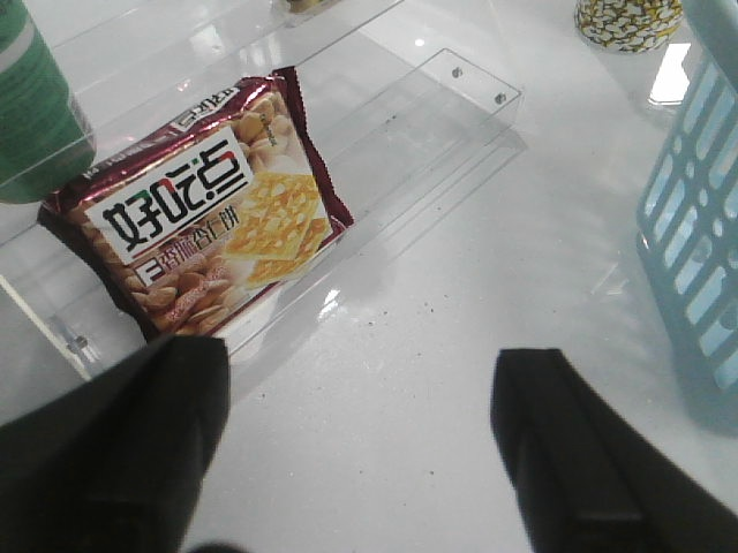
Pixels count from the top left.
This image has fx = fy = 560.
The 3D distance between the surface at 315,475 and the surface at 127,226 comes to 6.5 inches.
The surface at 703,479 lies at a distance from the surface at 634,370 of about 2.6 inches.
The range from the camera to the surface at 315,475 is 12.2 inches.
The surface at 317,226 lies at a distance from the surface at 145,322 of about 4.5 inches.
